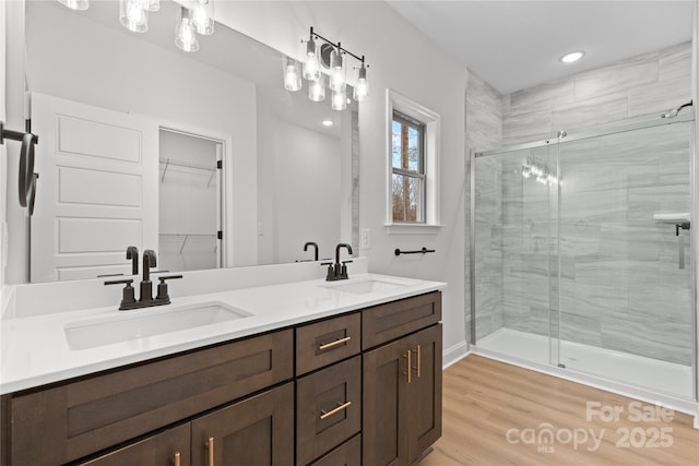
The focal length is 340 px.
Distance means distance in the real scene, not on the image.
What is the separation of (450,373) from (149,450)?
93.2 inches

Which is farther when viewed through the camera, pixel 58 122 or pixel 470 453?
pixel 470 453

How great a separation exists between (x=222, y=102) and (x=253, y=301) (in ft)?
2.85

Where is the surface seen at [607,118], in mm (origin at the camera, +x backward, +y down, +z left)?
(-3086, -1037, -2335)

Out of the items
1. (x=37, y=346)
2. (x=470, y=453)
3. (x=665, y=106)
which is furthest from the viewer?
(x=665, y=106)

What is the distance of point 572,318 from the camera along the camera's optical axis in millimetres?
3102

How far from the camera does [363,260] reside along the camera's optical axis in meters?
2.10

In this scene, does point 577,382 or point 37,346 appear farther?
point 577,382

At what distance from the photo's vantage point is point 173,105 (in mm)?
1325

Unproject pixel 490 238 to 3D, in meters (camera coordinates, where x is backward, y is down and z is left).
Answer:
(-3.32, 0.05, -1.37)

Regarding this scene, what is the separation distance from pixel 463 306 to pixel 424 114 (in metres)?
1.69

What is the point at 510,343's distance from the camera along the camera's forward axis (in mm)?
3172

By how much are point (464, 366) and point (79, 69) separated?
2981 millimetres

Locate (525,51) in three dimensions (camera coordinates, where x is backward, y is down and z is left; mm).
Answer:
(-2871, -1525, -1483)

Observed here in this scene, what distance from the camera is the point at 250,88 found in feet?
5.18

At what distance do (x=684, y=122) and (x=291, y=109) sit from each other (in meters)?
2.55

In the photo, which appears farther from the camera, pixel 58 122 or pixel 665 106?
pixel 665 106

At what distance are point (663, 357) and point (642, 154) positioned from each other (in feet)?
5.31

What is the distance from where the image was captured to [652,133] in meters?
2.57

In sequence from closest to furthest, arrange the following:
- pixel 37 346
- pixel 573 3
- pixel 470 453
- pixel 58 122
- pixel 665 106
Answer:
pixel 37 346, pixel 58 122, pixel 470 453, pixel 573 3, pixel 665 106

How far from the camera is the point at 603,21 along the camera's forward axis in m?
2.47

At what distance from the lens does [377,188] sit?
2.24 m

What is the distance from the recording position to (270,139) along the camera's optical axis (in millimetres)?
1654
